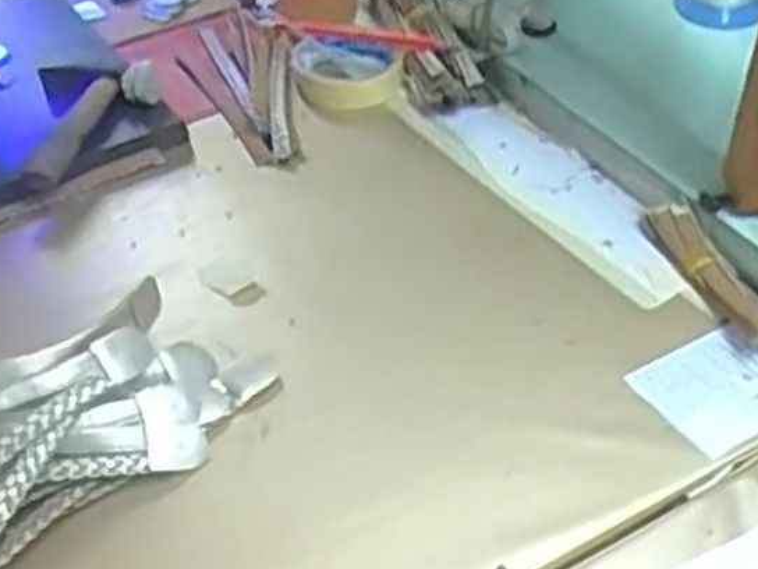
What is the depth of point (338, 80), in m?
0.855
